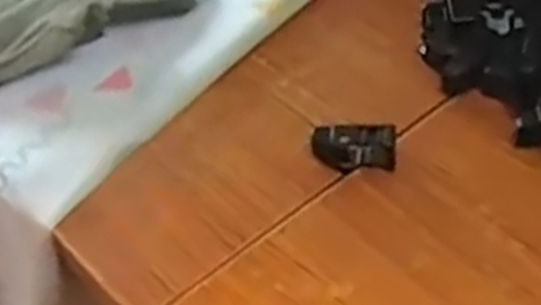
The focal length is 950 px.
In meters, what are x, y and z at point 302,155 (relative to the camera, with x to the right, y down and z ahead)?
(0.019, 0.002, 0.564)

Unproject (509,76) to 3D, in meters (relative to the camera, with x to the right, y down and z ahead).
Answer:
(0.147, -0.046, 0.571)

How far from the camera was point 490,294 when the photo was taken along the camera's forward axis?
0.48m

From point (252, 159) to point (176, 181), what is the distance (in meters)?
0.05

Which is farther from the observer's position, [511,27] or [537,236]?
[511,27]

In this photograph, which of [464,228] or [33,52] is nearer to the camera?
[464,228]

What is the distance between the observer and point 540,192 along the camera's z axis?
527 millimetres

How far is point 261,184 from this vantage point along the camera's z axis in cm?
55.1

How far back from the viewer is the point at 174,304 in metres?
0.51

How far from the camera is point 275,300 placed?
495 millimetres

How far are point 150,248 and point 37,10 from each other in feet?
0.67

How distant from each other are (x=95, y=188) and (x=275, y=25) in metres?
0.17

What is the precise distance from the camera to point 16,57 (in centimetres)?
62.4

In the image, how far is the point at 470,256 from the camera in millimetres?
501

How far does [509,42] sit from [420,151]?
0.321ft

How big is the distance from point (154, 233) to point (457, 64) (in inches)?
8.22

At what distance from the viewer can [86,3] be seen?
1.999 ft

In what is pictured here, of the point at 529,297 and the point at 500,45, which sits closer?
the point at 529,297

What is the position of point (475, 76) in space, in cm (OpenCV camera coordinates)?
(12.6, -4.7, 57.6)

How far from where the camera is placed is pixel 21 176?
576 millimetres

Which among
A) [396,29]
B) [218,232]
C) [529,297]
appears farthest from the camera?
[396,29]

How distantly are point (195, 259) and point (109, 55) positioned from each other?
16.9cm

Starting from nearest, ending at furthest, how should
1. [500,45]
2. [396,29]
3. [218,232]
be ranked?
[218,232] < [500,45] < [396,29]
